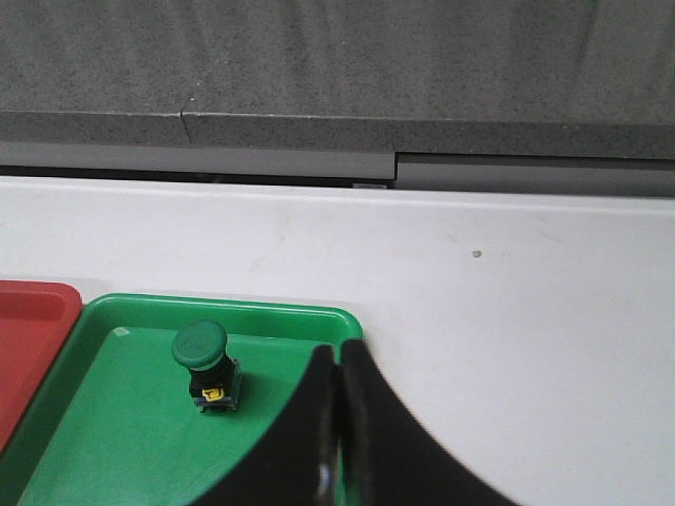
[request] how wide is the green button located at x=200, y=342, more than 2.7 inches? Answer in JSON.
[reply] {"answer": false}
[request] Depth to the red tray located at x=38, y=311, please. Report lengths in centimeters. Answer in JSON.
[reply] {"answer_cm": 48.3}
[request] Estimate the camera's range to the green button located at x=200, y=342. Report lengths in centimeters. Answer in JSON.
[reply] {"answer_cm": 36.9}
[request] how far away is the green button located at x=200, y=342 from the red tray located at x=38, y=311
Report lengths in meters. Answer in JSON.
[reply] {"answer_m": 0.212}
